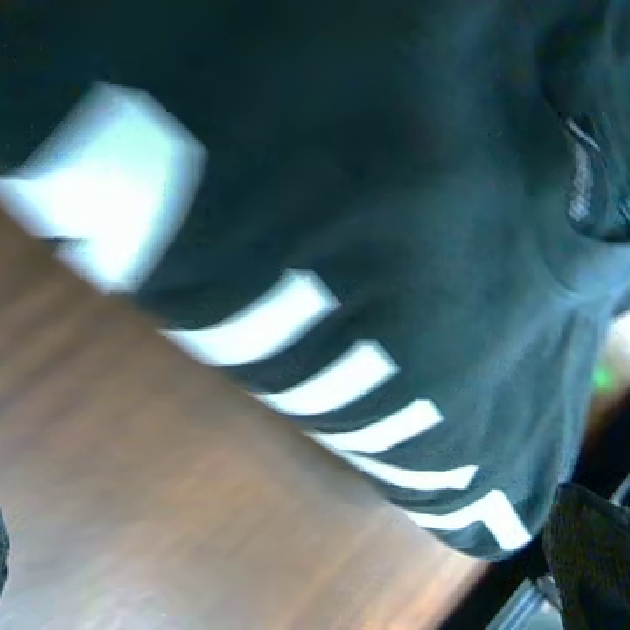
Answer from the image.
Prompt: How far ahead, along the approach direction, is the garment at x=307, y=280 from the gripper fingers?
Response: 0.04 m.

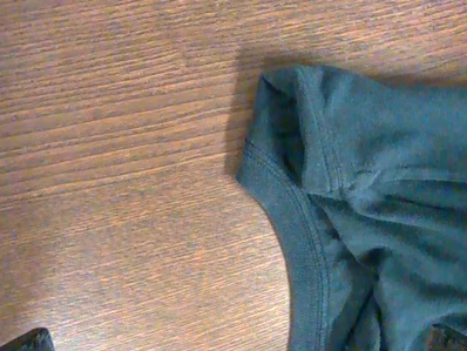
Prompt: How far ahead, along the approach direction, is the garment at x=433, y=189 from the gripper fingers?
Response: 0.16 m.

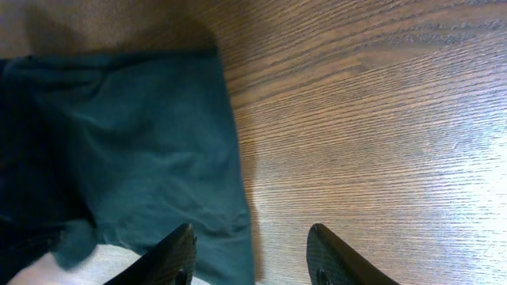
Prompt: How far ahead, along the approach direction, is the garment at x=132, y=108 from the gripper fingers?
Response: 0.14 m.

